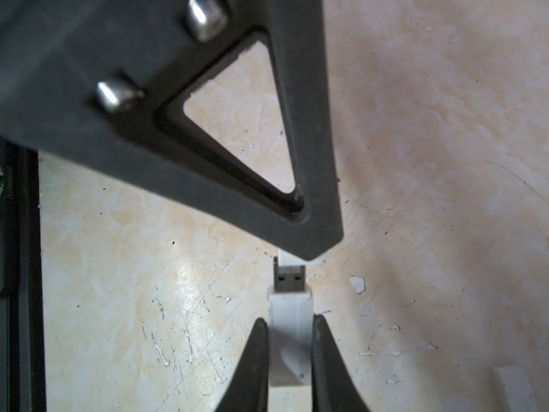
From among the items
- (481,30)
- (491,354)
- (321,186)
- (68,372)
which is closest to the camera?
(321,186)

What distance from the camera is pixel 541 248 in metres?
0.178

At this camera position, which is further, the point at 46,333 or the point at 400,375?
the point at 46,333

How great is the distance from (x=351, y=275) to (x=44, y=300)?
10.46 inches

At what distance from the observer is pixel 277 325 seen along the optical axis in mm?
91

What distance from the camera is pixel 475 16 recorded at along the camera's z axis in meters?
0.235

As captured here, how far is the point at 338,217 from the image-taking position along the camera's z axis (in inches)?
2.69

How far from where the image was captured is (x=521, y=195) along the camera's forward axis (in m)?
0.189

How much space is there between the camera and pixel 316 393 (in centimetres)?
6.5

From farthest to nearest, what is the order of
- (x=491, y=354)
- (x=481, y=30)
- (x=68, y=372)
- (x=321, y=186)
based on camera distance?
(x=481, y=30)
(x=68, y=372)
(x=491, y=354)
(x=321, y=186)

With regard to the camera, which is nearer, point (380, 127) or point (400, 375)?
point (400, 375)

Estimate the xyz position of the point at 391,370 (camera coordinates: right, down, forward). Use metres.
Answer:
(0.088, 0.114, 0.172)

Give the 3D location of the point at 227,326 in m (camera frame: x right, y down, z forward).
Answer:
(-0.038, 0.091, 0.192)

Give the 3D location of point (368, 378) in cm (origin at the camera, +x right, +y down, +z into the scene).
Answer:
(7.0, 12.0, 17.2)

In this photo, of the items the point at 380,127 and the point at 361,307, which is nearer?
the point at 361,307

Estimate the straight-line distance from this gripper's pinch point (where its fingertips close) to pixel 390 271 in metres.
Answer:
0.128

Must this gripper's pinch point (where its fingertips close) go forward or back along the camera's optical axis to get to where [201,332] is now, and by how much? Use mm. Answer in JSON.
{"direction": "forward", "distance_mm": 97}

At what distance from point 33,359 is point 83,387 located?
0.162ft

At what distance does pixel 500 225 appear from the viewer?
7.30 inches

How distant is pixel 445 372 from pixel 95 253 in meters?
0.302

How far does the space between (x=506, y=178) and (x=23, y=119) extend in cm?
29.4

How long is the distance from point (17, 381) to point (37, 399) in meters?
0.022

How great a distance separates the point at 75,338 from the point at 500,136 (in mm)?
409

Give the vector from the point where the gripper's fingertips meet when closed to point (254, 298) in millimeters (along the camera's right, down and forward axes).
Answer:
(-22, 23, 98)

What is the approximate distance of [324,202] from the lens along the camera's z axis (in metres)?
0.065

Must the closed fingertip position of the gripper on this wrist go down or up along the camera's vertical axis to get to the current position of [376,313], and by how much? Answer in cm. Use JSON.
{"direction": "down", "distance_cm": 3.2}

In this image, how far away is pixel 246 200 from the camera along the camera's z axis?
62mm
